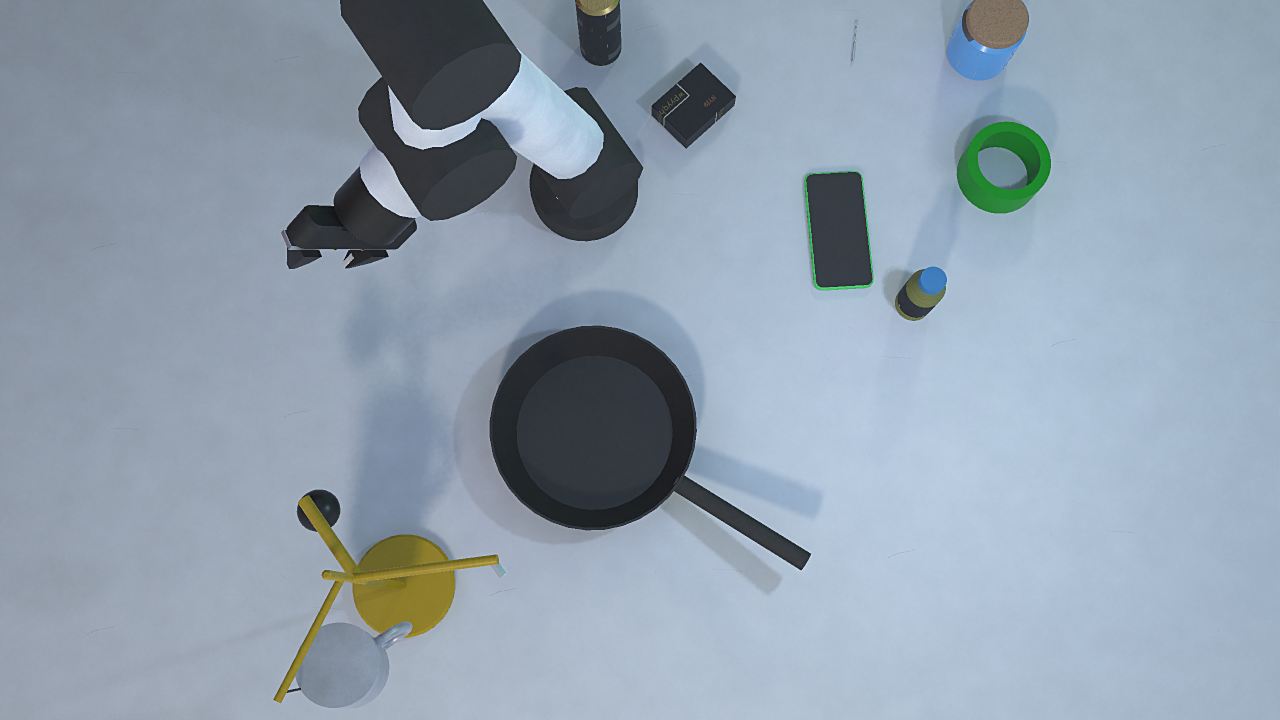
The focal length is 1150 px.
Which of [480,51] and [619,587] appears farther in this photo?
[619,587]

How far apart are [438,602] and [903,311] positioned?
2.123 ft

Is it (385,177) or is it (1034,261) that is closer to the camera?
(385,177)

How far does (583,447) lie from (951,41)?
691mm

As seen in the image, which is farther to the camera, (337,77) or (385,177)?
(337,77)

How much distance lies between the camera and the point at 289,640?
1.32 metres

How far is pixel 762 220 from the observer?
1.43 m

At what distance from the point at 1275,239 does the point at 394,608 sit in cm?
115.8

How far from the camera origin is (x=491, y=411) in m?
1.33

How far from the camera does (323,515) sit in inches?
45.11

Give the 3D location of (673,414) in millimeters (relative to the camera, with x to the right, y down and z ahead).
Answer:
(40, 65, 1366)

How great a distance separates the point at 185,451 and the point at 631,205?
60.9 cm

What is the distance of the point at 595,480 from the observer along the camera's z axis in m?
1.35

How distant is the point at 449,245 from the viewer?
142.3cm

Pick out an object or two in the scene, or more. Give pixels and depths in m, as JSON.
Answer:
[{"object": "box", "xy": [693, 105], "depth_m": 1.433}, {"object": "phone", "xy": [838, 230], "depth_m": 1.418}]

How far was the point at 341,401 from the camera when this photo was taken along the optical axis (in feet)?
4.53

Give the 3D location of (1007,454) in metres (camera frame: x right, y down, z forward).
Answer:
(0.437, 0.112, 1.365)

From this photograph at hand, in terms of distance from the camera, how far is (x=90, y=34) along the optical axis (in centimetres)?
148.7
